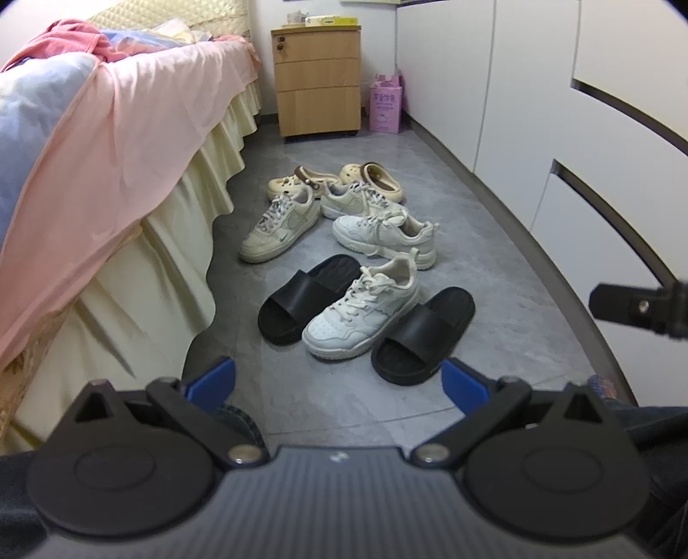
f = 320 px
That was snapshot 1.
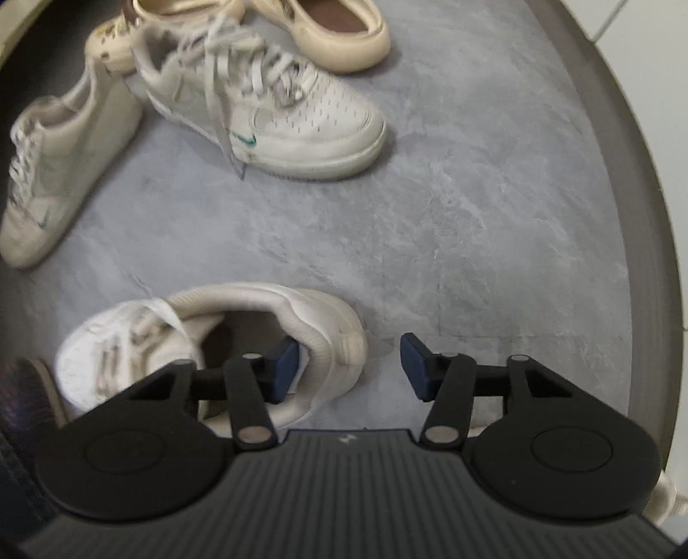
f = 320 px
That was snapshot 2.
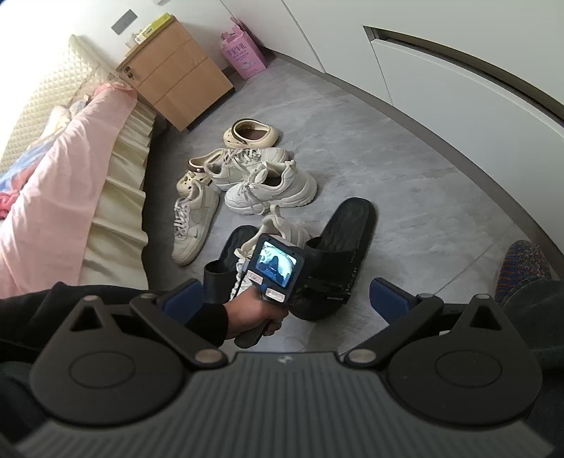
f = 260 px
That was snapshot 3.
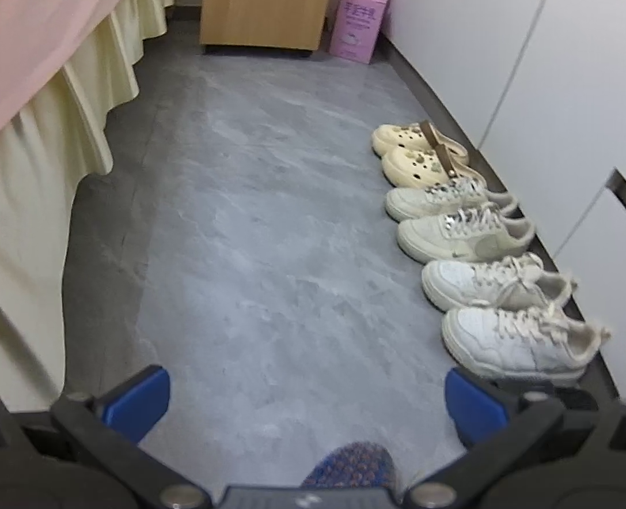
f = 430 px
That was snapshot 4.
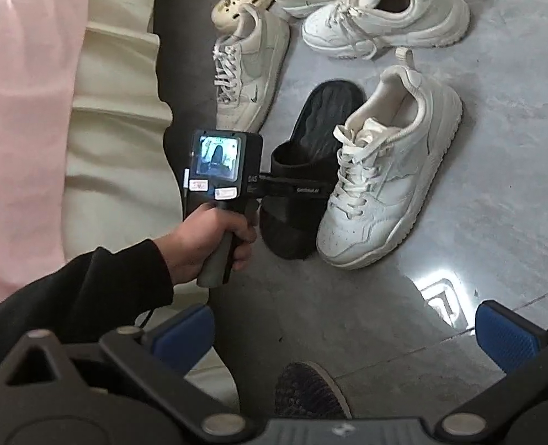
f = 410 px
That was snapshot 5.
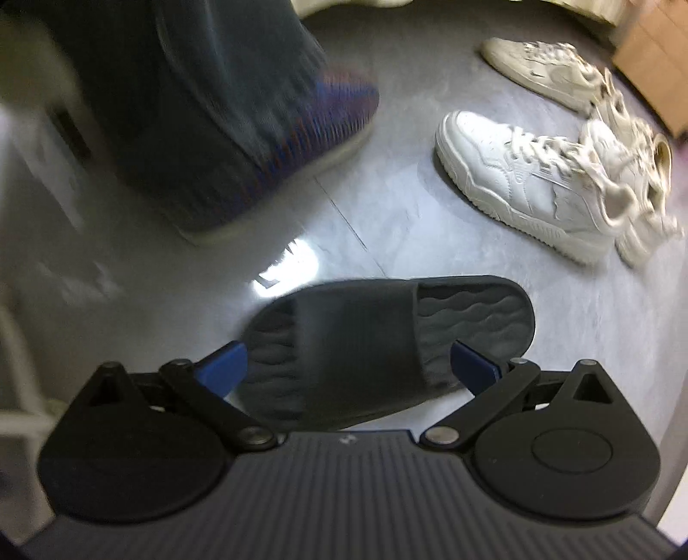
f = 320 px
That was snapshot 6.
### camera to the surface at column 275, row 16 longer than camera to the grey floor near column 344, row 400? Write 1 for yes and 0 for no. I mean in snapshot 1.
1

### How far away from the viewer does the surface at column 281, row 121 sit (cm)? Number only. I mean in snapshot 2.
25.1

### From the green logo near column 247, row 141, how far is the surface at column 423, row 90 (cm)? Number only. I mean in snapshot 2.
21.8

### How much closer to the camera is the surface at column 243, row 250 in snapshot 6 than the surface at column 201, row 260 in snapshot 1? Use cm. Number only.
29.0

